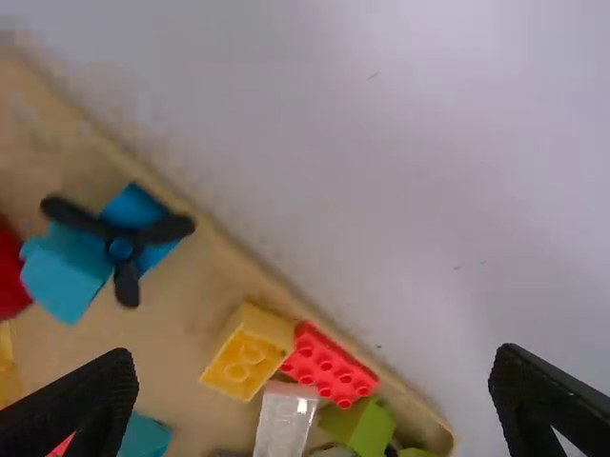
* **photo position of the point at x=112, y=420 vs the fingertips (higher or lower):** Lower.
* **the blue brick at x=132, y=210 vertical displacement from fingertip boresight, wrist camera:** Up: 12 mm.
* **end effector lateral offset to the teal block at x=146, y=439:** Left: 108 mm.
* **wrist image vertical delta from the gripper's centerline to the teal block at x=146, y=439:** Down: 153 mm.
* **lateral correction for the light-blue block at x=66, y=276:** Left.
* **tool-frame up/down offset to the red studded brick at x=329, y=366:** Down: 90 mm.
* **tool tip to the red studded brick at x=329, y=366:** 126 mm.
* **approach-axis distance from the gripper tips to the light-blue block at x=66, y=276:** 60 mm.
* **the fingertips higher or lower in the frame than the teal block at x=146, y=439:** Higher.
